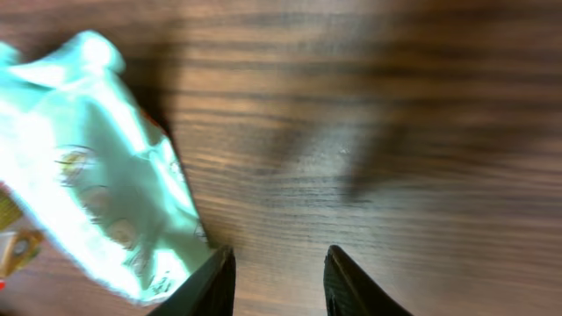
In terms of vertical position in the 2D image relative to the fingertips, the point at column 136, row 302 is further down.
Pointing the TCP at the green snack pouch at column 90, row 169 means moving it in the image up.
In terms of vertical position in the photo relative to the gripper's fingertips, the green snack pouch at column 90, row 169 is further up.
